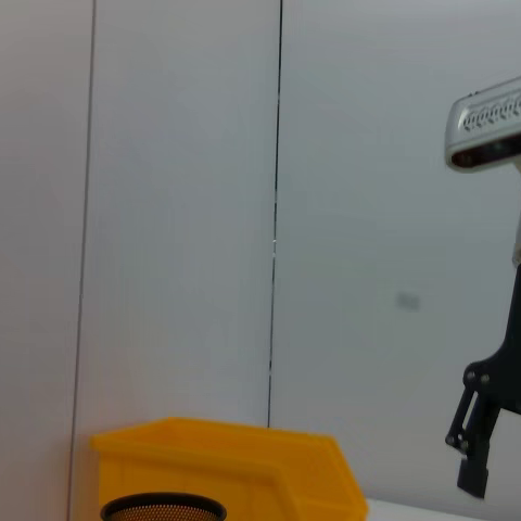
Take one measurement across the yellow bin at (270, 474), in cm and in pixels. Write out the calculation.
Actual size ≈ 24.0 cm
Opposite edges: (100, 457), (358, 487)
Size in the image = √((358 − 100)² + (487 − 457)²) = 260 px
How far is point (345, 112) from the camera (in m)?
0.96
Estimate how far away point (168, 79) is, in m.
0.77
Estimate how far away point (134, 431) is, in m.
0.65
